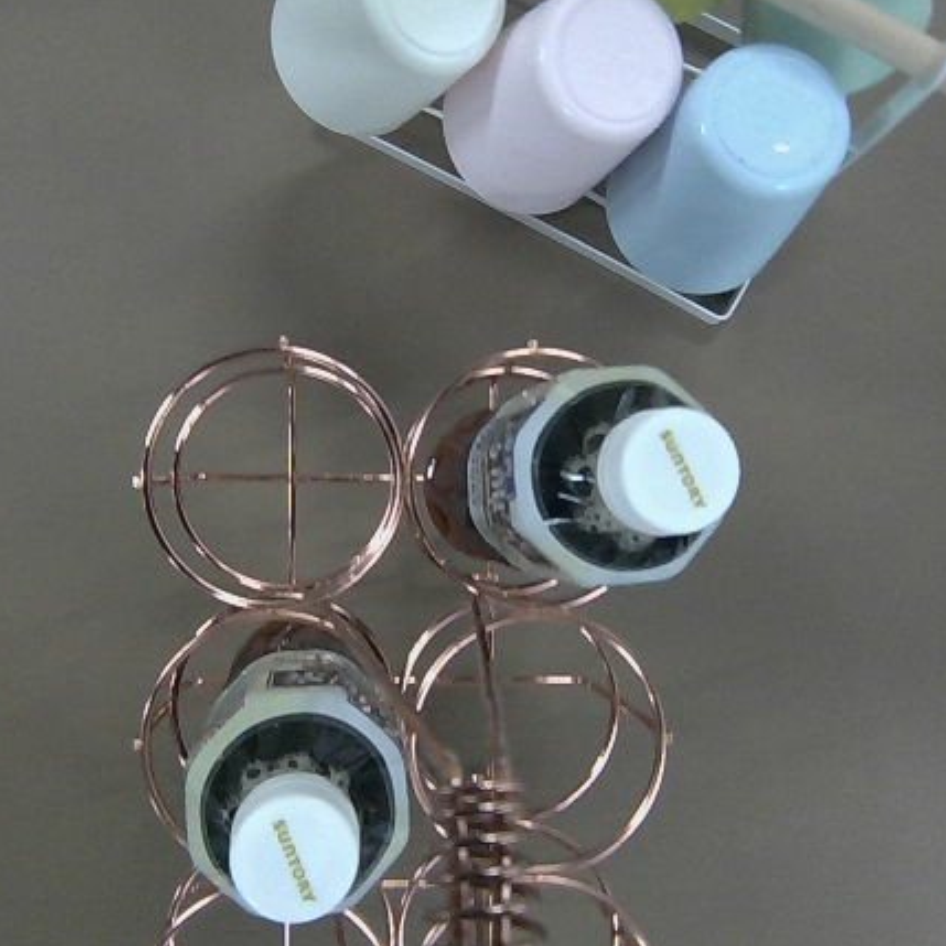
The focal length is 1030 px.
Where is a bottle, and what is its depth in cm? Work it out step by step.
Pixel: (296, 724)
Edge pixels: (188, 772), (404, 772)
Apparent size = 404 − 188 = 216 px
Physical size ≈ 6.3 cm
Depth = focal length × physical size / apparent size = 1030 × 6.3 / 216 = 30.0 cm
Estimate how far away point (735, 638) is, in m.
0.515
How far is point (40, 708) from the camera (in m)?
0.527
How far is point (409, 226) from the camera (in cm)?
51.9
